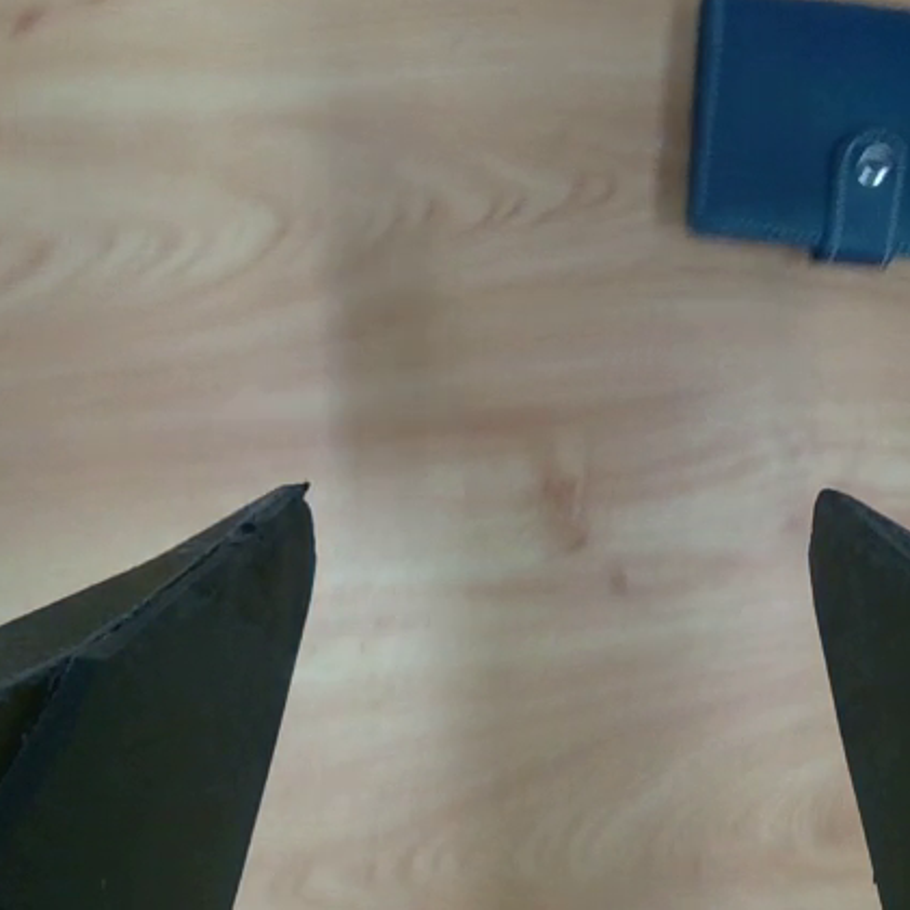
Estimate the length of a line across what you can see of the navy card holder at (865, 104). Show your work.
Actual size ≈ 7.6 cm
Edge pixels: (845, 262), (875, 7)
Size in the image = √((875 - 845)² + (262 - 7)²) = 257 px
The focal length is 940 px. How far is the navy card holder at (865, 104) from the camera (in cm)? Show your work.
Depth = focal length × actual size / size in the image = 940 × 7.6 / 257 = 27.8 cm
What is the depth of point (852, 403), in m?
0.304
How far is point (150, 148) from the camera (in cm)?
27.1
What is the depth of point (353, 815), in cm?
29.5
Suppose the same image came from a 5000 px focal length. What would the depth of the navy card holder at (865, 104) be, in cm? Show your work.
Depth = focal length × actual size / size in the image = 5000 × 7.6 / 257 = 147.9 cm
